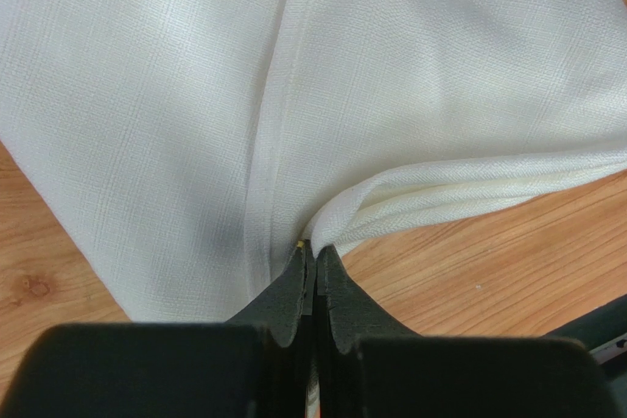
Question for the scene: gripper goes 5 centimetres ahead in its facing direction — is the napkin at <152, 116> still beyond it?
no

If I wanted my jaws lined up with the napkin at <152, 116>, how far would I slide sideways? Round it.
About 6 centimetres to the left.

